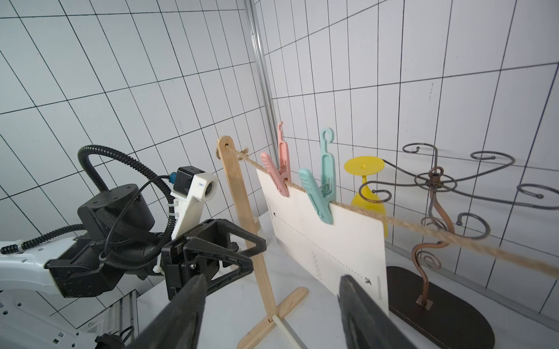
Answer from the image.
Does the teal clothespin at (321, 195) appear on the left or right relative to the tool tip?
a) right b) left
a
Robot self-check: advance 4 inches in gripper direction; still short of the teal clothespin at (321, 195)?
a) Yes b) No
b
